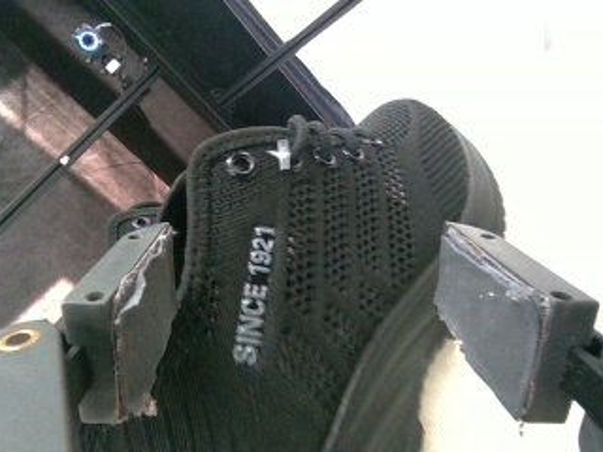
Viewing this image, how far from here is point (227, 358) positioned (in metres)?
0.103

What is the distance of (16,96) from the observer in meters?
1.085

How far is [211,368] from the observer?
10.1cm

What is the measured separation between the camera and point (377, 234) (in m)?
0.154

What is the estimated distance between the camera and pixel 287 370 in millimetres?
127

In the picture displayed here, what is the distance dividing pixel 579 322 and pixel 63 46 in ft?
4.829

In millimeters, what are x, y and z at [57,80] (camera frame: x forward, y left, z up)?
(1171, 733, 439)

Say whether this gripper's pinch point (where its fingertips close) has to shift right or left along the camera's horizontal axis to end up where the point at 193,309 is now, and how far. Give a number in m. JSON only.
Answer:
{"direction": "left", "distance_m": 0.029}

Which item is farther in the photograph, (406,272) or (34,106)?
(34,106)

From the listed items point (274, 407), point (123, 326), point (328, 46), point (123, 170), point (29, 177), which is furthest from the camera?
point (328, 46)

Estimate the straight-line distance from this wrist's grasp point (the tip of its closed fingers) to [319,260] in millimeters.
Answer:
31

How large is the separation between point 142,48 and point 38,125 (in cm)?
41.0

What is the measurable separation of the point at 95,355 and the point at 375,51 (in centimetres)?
146.0

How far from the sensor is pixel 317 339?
0.435 ft

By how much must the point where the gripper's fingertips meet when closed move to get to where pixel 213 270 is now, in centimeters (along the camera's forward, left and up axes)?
(1.2, 2.7, -0.7)

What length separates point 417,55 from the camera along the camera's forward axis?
4.224ft

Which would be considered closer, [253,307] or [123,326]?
[123,326]

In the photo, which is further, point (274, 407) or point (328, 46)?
point (328, 46)

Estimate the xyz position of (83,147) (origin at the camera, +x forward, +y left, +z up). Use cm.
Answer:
(117.2, 64.9, 23.3)

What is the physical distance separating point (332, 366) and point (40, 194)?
120.8 cm

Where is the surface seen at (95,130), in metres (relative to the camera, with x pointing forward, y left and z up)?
(1.208, 0.633, 0.292)

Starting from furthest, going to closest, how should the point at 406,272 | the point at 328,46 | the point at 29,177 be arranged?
the point at 328,46 → the point at 29,177 → the point at 406,272

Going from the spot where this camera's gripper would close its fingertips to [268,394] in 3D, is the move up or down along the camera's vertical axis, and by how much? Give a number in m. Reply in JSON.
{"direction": "down", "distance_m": 0.043}

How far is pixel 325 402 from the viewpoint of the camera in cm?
12.7

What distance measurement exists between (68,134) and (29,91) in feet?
0.504

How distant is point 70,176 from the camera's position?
1.152 metres

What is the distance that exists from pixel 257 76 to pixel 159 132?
0.398 metres
